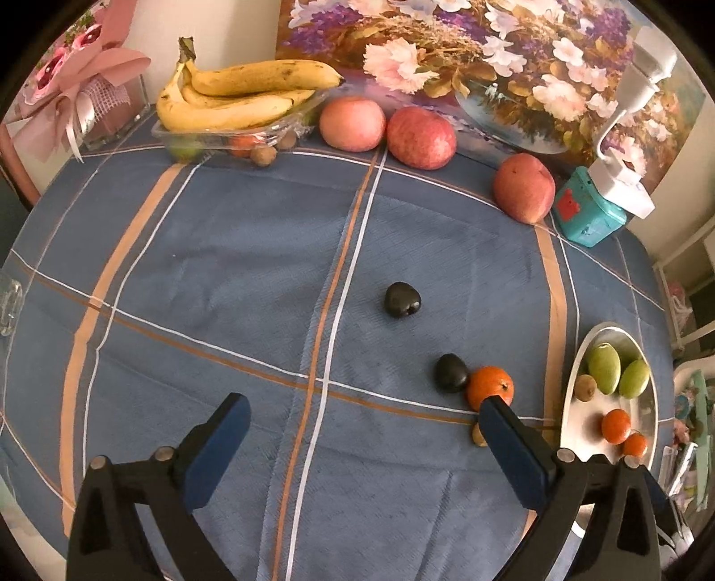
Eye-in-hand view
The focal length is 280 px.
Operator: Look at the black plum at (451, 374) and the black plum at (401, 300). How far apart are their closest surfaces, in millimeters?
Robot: roughly 36mm
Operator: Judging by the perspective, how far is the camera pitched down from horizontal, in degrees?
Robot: roughly 64°
